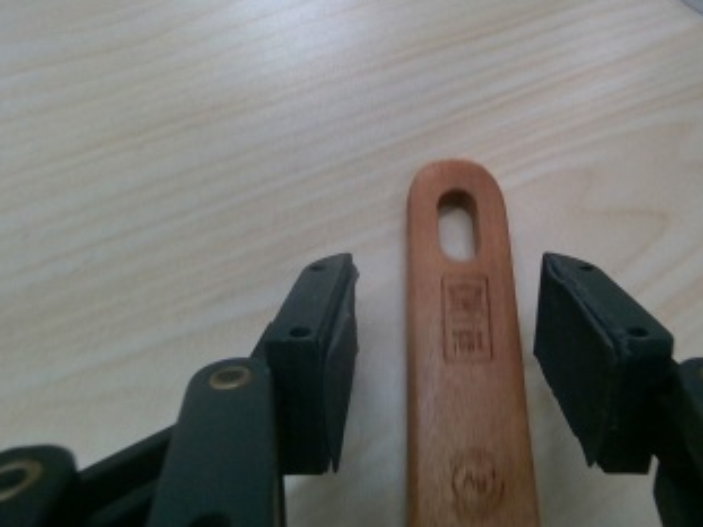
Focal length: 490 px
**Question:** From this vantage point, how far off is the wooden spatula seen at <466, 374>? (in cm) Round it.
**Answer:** 10

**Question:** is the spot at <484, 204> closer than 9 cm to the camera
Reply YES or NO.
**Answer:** NO

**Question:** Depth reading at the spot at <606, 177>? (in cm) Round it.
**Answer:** 13

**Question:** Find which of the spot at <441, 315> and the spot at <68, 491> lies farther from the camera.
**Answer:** spot at <441, 315>

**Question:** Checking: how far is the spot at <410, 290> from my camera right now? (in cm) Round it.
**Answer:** 11

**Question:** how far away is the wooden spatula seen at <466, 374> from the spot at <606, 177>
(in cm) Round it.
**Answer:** 7

